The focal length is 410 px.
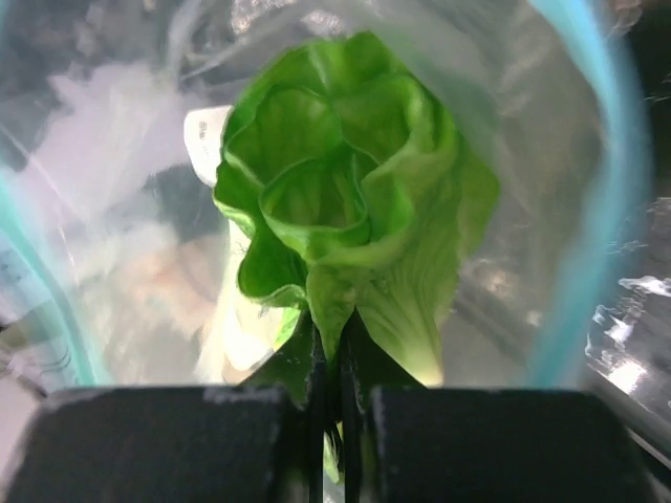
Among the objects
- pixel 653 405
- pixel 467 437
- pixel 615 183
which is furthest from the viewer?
pixel 653 405

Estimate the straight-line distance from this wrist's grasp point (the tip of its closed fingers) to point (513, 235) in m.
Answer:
0.195

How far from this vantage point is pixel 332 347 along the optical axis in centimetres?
10.0

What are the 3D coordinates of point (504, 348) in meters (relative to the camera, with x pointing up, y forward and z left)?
(-0.076, 0.338, -0.136)

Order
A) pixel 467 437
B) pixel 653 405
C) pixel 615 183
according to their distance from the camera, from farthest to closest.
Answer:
pixel 653 405 → pixel 615 183 → pixel 467 437

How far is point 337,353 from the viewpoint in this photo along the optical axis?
0.320 feet

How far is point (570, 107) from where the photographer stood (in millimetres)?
231

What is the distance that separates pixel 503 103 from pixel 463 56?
1.67 inches

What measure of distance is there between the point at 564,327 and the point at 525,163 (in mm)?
119

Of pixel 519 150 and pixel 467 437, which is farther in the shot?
pixel 519 150

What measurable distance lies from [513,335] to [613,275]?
0.326ft

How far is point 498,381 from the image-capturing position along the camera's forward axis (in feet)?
1.165

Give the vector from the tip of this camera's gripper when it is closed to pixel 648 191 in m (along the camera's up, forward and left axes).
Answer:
(0.054, 0.067, -0.166)

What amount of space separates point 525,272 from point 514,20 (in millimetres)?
164

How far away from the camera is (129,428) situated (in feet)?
0.105

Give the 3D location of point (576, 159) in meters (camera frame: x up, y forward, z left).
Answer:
(0.057, 0.239, -0.139)

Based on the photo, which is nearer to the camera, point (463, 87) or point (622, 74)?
point (622, 74)

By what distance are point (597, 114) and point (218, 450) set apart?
0.259m

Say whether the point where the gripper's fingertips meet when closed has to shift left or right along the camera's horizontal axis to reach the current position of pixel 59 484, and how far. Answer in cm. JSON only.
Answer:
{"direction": "left", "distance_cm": 1.9}

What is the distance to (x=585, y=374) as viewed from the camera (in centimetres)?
28.8

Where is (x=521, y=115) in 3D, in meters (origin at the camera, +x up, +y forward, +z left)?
(0.088, 0.255, -0.114)

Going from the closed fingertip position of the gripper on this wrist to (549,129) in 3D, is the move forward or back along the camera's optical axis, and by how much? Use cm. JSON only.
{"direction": "forward", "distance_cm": 9.5}

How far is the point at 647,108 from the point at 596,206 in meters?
0.058

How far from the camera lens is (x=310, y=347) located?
3.91 inches

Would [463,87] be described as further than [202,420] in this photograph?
Yes

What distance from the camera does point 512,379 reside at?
0.343 metres

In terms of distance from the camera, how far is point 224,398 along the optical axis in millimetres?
34
